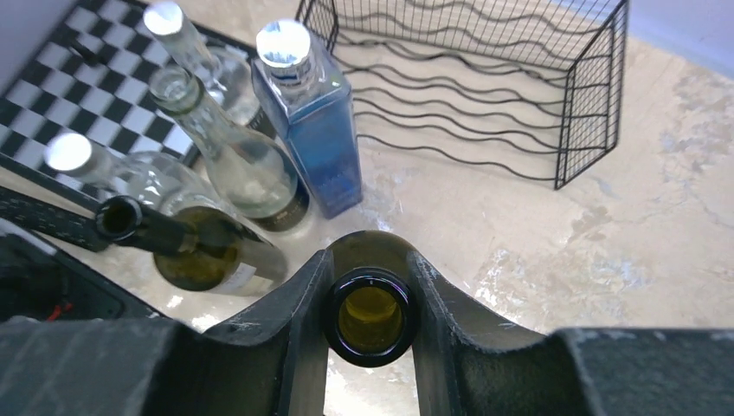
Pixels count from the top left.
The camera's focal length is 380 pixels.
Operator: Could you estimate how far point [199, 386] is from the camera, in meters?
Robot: ~0.040 meters
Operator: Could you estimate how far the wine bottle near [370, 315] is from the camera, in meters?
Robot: ~0.124 meters
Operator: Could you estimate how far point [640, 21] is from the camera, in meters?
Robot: ~0.587 meters
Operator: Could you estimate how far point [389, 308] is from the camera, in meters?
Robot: ~0.123 meters
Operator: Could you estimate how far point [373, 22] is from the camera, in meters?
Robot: ~0.594 meters
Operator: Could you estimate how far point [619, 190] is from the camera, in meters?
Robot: ~0.525 meters
